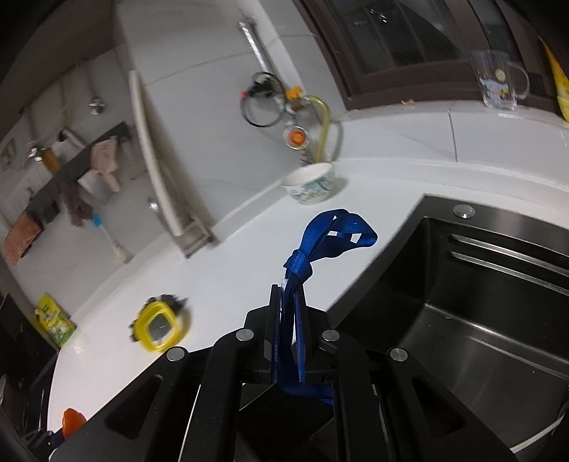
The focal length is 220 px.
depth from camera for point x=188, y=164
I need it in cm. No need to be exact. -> 41 centimeters
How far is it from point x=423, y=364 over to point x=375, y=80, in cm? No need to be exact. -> 63 centimeters
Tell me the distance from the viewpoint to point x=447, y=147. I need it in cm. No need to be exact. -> 28 centimeters
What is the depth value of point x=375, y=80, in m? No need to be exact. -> 0.41 meters
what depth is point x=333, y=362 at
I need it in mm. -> 66 millimeters
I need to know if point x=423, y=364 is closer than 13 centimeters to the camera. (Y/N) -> N
